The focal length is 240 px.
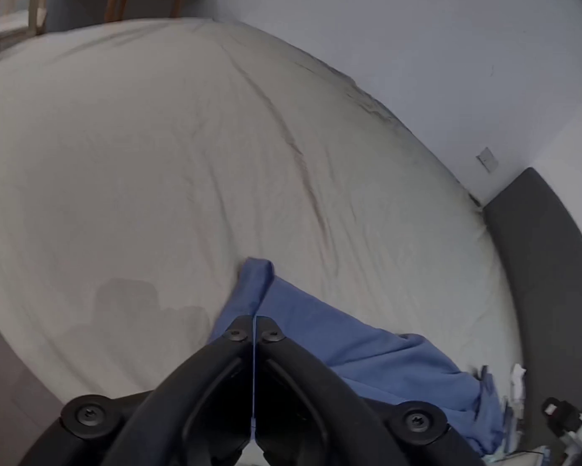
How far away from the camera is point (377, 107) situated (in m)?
1.06

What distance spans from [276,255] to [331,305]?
8.6 cm

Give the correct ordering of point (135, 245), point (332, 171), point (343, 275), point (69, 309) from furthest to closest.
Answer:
1. point (332, 171)
2. point (343, 275)
3. point (135, 245)
4. point (69, 309)

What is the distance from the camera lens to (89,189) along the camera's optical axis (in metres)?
0.18

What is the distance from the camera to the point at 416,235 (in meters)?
0.49

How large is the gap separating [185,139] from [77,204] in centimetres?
16.8

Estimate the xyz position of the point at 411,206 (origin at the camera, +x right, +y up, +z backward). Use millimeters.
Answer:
(307, 61, -559)

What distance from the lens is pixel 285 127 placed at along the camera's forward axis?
430mm

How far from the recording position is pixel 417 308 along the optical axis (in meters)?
0.36

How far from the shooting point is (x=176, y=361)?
0.15 metres

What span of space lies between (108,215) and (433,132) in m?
1.56

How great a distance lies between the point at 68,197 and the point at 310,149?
392 mm

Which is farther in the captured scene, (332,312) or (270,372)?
(332,312)

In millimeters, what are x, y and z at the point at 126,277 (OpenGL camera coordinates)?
(-135, -40, -165)

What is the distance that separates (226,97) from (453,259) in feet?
2.20

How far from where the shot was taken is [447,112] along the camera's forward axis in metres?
1.09

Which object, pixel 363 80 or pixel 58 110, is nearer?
pixel 58 110

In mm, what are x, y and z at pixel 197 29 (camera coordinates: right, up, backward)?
(-310, 726, -592)

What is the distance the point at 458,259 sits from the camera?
0.58m

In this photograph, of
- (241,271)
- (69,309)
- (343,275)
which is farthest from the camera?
(343,275)

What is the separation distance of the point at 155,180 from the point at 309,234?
19.6 cm

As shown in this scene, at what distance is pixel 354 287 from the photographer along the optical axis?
301 millimetres

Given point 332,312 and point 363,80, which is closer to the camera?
point 332,312
